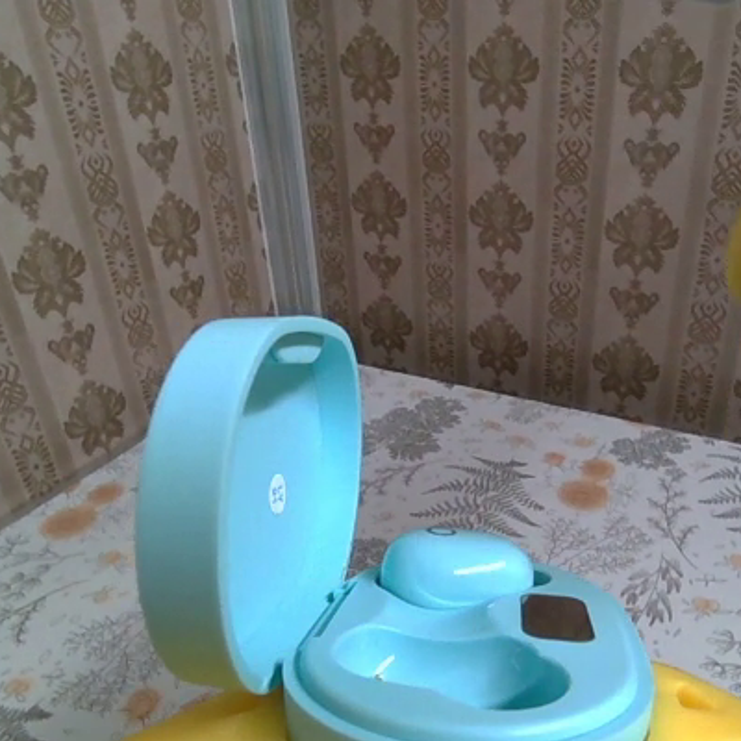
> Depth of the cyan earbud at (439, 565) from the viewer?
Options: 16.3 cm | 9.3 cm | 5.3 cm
9.3 cm
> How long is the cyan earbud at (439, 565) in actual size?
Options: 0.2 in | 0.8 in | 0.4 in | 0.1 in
0.8 in
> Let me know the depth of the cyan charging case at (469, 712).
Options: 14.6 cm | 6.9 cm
6.9 cm
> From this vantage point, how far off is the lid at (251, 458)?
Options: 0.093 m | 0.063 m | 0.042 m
0.093 m
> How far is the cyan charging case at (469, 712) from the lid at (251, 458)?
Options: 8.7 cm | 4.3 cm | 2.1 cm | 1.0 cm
4.3 cm
